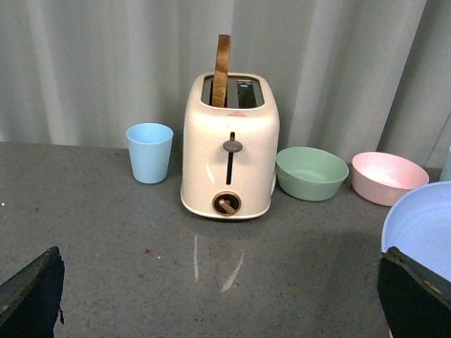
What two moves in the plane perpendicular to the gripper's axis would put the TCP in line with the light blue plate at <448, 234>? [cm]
25.7 cm to the right, 16.7 cm down
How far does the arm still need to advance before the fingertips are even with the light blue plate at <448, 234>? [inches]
approximately 8.9 in
